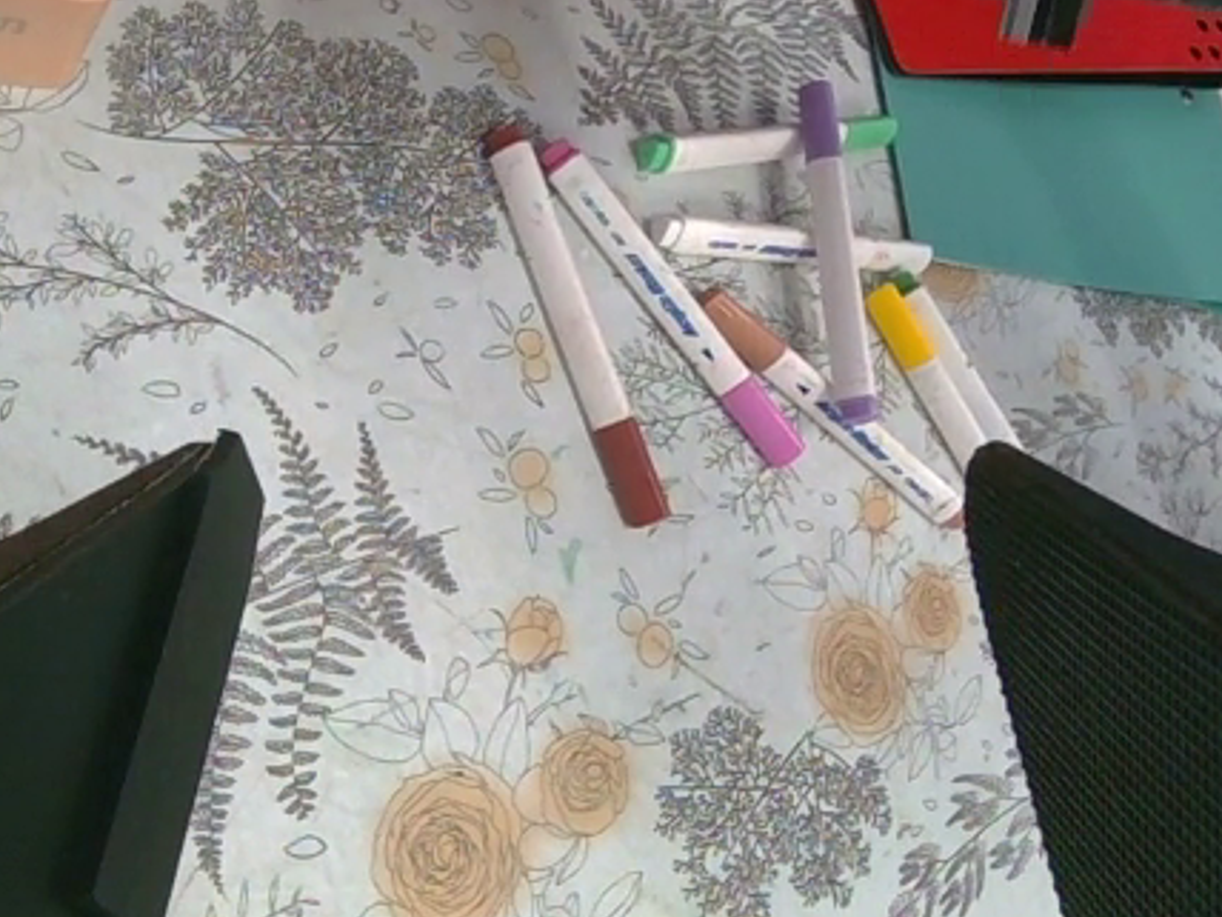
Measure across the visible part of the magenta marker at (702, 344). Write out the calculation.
Actual size ≈ 12.2 cm
Endpoints: (546, 146), (792, 458)
Apparent size = √((792 − 546)² + (458 − 146)²) = 397 px
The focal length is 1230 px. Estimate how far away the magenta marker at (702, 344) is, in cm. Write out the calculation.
Distance from the camera = focal length × actual size / apparent size = 1230 × 12.2 / 397 = 37.8 cm
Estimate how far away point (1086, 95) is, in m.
0.556
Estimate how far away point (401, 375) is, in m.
0.326
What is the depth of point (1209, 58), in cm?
58.3
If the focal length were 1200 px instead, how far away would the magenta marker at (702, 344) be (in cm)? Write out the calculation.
Distance from the camera = focal length × actual size / apparent size = 1200 × 12.2 / 397 = 36.9 cm
